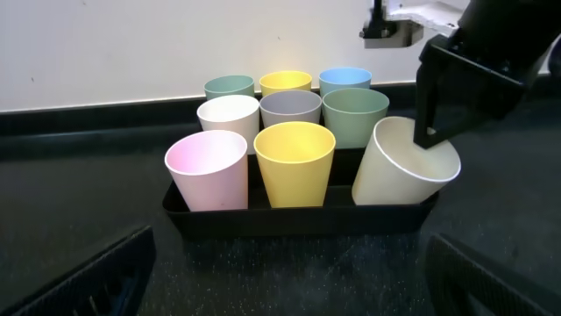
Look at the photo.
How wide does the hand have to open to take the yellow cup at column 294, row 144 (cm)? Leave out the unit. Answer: 6.2
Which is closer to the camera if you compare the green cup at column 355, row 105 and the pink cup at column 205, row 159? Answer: pink cup
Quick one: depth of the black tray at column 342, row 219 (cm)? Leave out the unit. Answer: 26.2
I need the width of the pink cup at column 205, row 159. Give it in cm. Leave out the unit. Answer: 6.6
